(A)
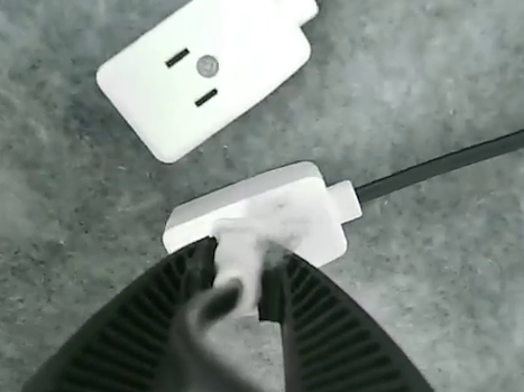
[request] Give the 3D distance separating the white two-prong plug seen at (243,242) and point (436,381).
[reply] 10.5 centimetres
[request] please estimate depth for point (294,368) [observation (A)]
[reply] 9.5 centimetres
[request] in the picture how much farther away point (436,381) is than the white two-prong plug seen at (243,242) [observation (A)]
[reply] 5.9 centimetres
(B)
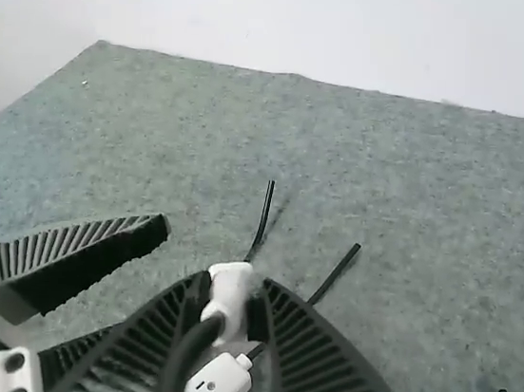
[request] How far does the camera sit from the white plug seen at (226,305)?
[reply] 11.0 centimetres
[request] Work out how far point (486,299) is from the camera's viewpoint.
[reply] 31.8 centimetres
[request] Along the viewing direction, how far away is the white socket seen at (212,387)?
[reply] 28.6 centimetres
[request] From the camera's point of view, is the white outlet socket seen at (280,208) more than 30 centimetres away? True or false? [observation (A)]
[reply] false
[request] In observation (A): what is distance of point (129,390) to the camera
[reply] 8.6 centimetres
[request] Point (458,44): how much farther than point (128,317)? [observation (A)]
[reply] 4.3 centimetres
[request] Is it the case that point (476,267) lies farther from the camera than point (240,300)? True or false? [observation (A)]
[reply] true
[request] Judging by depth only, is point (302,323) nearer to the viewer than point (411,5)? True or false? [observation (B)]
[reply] true
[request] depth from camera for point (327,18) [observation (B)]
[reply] 47.9 centimetres
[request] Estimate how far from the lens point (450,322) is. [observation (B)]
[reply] 30.9 centimetres
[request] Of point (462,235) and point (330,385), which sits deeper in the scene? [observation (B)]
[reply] point (462,235)
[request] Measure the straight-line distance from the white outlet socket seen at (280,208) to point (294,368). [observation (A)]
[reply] 5.2 centimetres
